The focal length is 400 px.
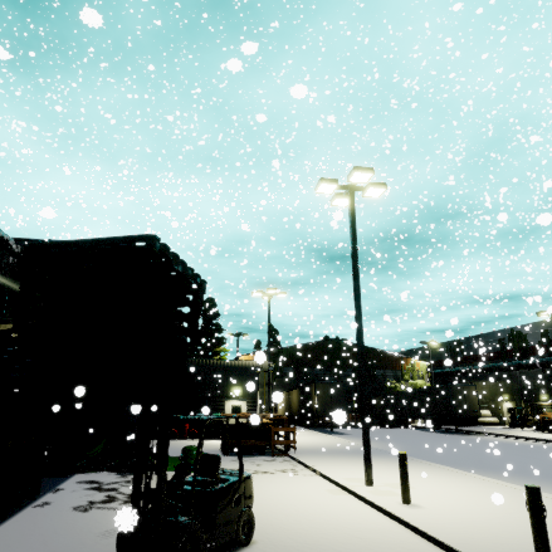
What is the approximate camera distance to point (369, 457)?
39.8ft

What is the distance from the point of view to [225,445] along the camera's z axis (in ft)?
59.7

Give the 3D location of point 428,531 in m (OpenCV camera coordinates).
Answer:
(2.90, 4.96, 7.99)

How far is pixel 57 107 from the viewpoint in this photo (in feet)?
30.4

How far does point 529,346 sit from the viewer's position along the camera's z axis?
46.9 m

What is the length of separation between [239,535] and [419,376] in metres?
50.0

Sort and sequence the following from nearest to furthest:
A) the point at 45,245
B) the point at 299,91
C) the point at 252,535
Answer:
the point at 299,91 → the point at 45,245 → the point at 252,535

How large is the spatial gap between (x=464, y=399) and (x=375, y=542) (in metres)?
32.6

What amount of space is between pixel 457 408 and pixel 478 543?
31.6 metres

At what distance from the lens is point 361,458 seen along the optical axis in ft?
58.2

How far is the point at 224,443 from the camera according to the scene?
1858 cm

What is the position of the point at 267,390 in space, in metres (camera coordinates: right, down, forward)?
(-0.75, 7.92, 27.53)

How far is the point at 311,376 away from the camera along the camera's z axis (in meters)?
49.7

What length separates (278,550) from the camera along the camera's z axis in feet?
23.0

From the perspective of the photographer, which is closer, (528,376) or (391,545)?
(391,545)

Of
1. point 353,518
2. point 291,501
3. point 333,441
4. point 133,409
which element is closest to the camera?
point 133,409

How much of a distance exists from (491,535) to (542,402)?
44657 millimetres

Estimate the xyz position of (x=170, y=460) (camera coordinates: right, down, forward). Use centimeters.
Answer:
(-439, 759, 1597)

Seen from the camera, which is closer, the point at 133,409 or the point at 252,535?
the point at 133,409

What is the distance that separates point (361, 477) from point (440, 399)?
27.2 meters

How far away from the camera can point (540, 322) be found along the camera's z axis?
149 feet

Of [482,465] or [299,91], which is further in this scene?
[482,465]

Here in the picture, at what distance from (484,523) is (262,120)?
9.13m
